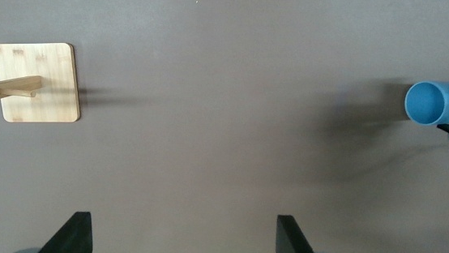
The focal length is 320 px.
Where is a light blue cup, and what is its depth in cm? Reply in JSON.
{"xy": [433, 102], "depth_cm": 55.4}
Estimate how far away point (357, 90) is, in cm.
61.5
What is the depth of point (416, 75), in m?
0.603
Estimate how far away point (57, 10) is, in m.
0.606
